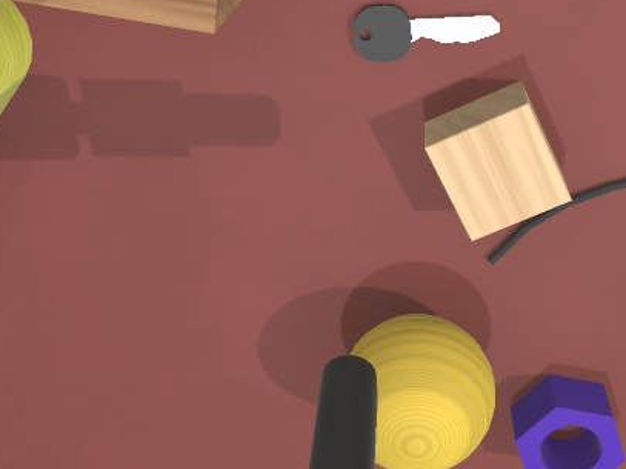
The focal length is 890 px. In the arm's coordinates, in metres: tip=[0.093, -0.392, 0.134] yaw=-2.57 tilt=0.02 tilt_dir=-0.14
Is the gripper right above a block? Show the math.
Block: at (496, 162)
Where the gripper would land: (507, 156)
Gap right in the picture: about -0.004 m
Gap up in the picture: about -0.002 m
Picture right, in the arm's axes = (cos(yaw), sin(yaw)) = (cos(-2.57), sin(-2.57)) = (-0.841, -0.541)
Picture up, in the arm's axes = (-sin(yaw), cos(yaw)) = (0.541, -0.841)
Move = gap right * picture right + gap up * picture up = -0.004 * (-0.841, -0.541) + (-0.002) * (0.541, -0.841) = (0.002, 0.004) m
New position = tip + move = (0.093, -0.392) + (0.002, 0.004) = (0.095, -0.388) m
Length of the move = sqrt(0.002^2 + 0.004^2) = 0.004 m
Lined up (within 0.02 m)? 0.004 < 0.02, so yes
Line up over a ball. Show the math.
Ball: at (428, 392)
Where the gripper would land: (507, 156)
Gap right in the picture: about -0.026 m
Gap up in the picture: about -0.074 m
Picture right, in the arm's axes = (cos(yaw), sin(yaw)) = (cos(-2.57), sin(-2.57)) = (-0.841, -0.541)
Picture up, in the arm's axes = (-sin(yaw), cos(yaw)) = (0.541, -0.841)
Move = gap right * picture right + gap up * picture up = -0.026 * (-0.841, -0.541) + (-0.074) * (0.541, -0.841) = (-0.018, 0.076) m
New position = tip + move = (0.093, -0.392) + (-0.018, 0.076) = (0.075, -0.316) m
Length of the move = sqrt((-0.018)^2 + 0.076^2) = 0.078 m
Already lined up (within 0.02 m)? 0.078 >= 0.02, so no
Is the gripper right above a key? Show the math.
Key: at (405, 29)
Where the gripper would land: (507, 156)
Gap right in the picture: about -0.033 m
Gap up in the picture: about 0.037 m
Picture right, in the arm's axes = (cos(yaw), sin(yaw)) = (cos(-2.57), sin(-2.57)) = (-0.841, -0.541)
Picture up, in the arm's axes = (-sin(yaw), cos(yaw)) = (0.541, -0.841)
Move = gap right * picture right + gap up * picture up = -0.033 * (-0.841, -0.541) + 0.037 * (0.541, -0.841) = (0.048, -0.013) m
New position = tip + move = (0.093, -0.392) + (0.048, -0.013) = (0.141, -0.405) m
Length of the move = sqrt(0.048^2 + (-0.013)^2) = 0.050 m
Lined up (within 0.02 m)? 0.050 >= 0.02, so no
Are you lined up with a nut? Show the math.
Nut: at (574, 452)
Where the gripper would land: (507, 156)
Gap right in the picture: about 0.032 m
Gap up in the picture: about -0.136 m
Picture right, in the arm's axes = (cos(yaw), sin(yaw)) = (cos(-2.57), sin(-2.57)) = (-0.841, -0.541)
Picture up, in the arm's axes = (-sin(yaw), cos(yaw)) = (0.541, -0.841)
Move = gap right * picture right + gap up * picture up = 0.032 * (-0.841, -0.541) + (-0.136) * (0.541, -0.841) = (-0.100, 0.097) m
New position = tip + move = (0.093, -0.392) + (-0.100, 0.097) = (-0.007, -0.295) m
Length of the move = sqrt((-0.100)^2 + 0.097^2) = 0.139 m
Lined up (within 0.02 m)? 0.139 >= 0.02, so no
